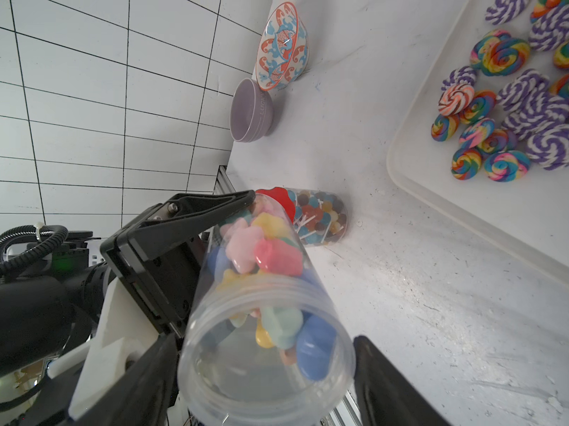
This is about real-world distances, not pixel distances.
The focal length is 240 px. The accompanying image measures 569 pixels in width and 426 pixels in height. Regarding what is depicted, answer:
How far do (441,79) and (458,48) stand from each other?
0.026 meters

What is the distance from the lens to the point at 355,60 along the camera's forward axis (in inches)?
13.20

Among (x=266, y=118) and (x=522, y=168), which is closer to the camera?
(x=522, y=168)

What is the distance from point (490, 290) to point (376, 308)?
0.116 m

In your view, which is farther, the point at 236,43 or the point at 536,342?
the point at 236,43

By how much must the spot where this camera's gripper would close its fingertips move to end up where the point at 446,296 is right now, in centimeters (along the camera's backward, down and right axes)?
(-15.3, 2.5, 16.4)

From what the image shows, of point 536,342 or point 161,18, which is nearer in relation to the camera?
point 536,342

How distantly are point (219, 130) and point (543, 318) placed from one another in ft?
2.157

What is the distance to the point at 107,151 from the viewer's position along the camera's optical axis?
1.755ft

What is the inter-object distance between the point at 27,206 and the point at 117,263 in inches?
24.35

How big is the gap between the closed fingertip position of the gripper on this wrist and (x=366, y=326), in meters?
0.262

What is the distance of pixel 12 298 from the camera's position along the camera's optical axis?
141mm

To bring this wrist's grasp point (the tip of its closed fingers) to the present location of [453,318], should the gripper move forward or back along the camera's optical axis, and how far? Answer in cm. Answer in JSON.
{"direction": "forward", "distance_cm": 14.8}

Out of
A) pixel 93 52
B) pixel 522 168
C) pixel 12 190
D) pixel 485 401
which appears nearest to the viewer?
pixel 522 168

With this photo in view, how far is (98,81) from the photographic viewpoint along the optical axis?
45.8 centimetres

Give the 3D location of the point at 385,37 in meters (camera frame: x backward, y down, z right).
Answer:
(-0.302, -0.198, 0.121)

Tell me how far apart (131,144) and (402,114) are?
578 mm

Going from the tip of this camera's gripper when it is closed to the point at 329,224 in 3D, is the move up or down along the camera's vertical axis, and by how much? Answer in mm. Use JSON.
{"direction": "up", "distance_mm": 36}

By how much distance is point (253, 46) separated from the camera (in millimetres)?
580

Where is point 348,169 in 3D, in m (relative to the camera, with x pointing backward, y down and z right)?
(-0.344, -0.057, 0.087)

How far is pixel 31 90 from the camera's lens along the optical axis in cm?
41.3

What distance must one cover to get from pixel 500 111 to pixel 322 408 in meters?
0.255

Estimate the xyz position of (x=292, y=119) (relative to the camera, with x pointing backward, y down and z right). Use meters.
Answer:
(-0.445, -0.161, 0.013)

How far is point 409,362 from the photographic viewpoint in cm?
27.4

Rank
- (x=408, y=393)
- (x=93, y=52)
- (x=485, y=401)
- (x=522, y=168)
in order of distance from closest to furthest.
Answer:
(x=408, y=393), (x=522, y=168), (x=485, y=401), (x=93, y=52)

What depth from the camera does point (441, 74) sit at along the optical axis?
9.90 inches

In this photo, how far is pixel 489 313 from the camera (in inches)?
8.79
